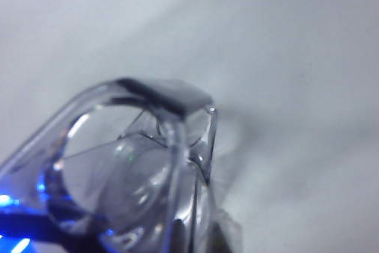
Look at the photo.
In the gripper's forward direction, the gap from the tips to the cup @ (117, 159) measures 5.8 centimeters.
The lateral move that lines the hand up with the cup @ (117, 159) is 4.4 centimeters left.
